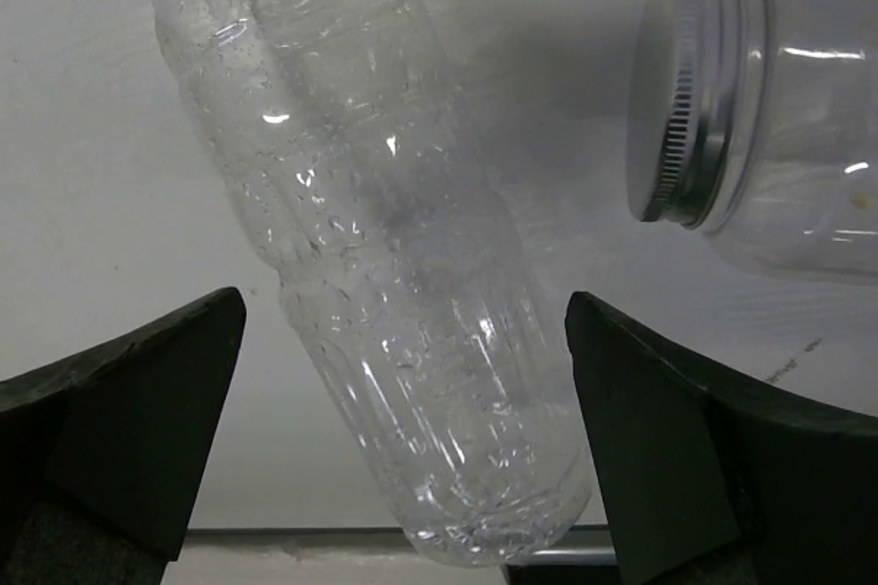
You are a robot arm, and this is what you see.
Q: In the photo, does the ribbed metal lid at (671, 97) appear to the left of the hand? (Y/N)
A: N
